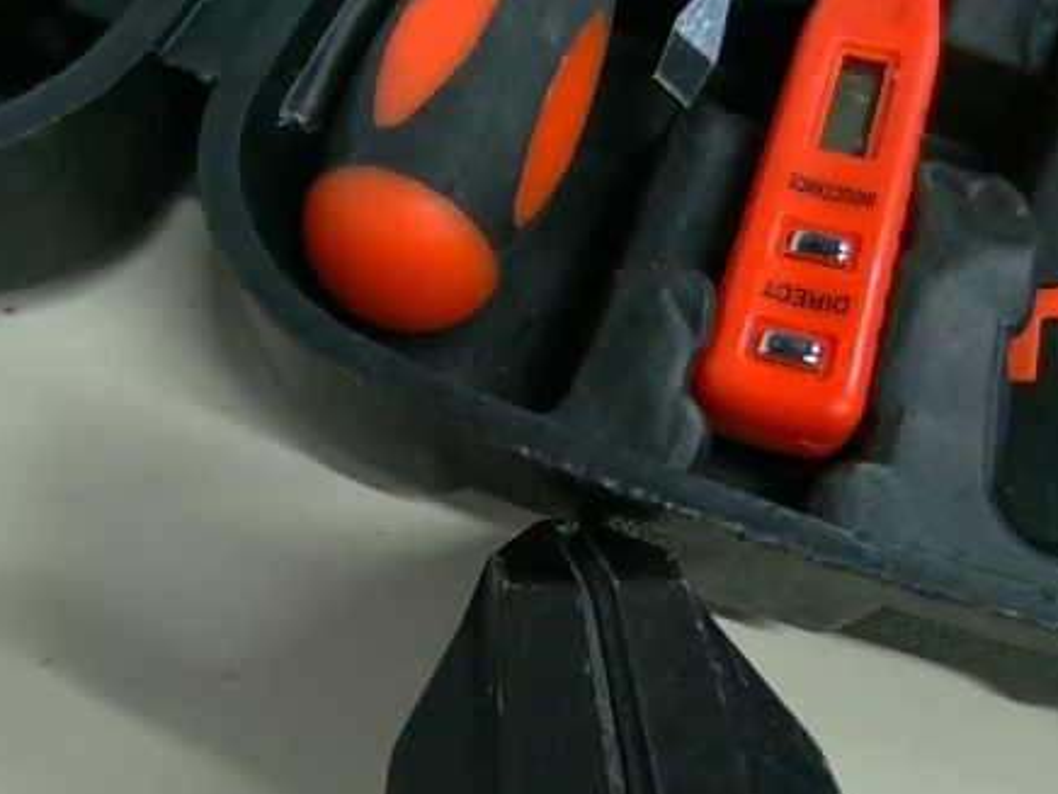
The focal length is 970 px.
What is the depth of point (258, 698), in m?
0.099
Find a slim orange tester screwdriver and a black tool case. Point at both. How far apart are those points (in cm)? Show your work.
Slim orange tester screwdriver: pixel (787, 370), depth: about 9.5 cm
Black tool case: pixel (925, 545), depth: about 8.8 cm
Gap across the image: about 2.0 cm
Depth gap = 9.5 - 8.8 = 0.7 cm
Straight-line distance = sqrt(gap across the image^2 + depth gap^2) = sqrt(2.0^2 + 0.7^2) = 2.1 cm
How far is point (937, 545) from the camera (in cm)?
8.8
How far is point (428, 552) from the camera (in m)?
0.106
